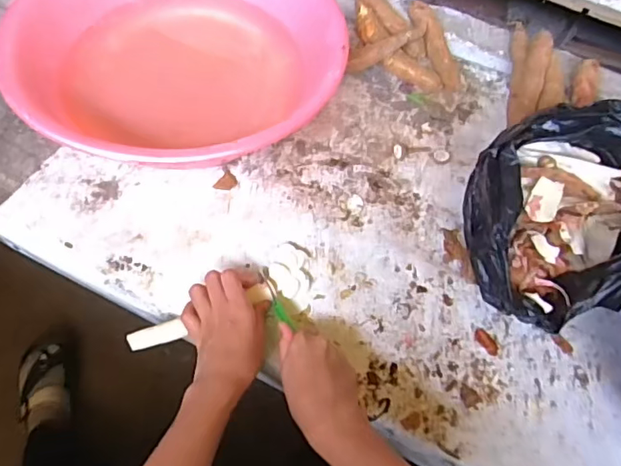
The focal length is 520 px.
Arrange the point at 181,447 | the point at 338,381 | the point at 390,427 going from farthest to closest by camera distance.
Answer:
the point at 390,427 → the point at 338,381 → the point at 181,447

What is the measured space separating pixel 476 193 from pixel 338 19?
27.7cm

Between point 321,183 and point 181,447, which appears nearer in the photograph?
point 181,447

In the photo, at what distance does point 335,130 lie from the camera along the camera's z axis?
70.0cm

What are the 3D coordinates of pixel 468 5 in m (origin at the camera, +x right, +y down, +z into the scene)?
(0.490, -0.708, 1.526)

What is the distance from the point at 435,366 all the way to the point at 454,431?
0.197 ft

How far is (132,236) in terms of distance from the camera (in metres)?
0.601

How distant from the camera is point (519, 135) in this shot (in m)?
0.564

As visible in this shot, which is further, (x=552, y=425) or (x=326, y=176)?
(x=326, y=176)

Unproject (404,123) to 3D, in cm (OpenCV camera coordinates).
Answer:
(13.2, -15.8, 71.8)

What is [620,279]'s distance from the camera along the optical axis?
0.534 metres

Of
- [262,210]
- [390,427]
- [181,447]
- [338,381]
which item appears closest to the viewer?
[181,447]

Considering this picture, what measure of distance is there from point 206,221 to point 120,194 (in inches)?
4.48

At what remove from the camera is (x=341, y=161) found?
2.231 feet

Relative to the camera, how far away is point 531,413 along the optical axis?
21.93 inches

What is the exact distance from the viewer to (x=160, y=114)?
2.236 ft

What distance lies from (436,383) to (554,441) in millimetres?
119

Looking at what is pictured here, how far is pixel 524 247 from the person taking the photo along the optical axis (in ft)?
1.918

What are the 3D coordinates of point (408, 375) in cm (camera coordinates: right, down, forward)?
(9.9, 13.8, 56.2)

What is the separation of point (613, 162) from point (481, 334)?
1.034 feet

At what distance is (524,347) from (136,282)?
422 mm

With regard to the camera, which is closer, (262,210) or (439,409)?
(439,409)

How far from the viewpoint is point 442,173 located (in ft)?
2.253
